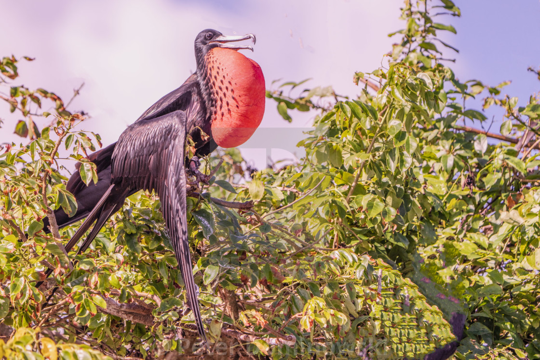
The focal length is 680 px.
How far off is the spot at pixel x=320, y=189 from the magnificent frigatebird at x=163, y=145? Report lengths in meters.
About 0.577 meters.

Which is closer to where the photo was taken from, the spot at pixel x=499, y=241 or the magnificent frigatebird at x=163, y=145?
The magnificent frigatebird at x=163, y=145.

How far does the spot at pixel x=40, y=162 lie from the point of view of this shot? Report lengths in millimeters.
About 1562 millimeters.

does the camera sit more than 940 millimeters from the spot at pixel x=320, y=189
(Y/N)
Y.

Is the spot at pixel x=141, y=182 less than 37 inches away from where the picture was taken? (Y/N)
N.

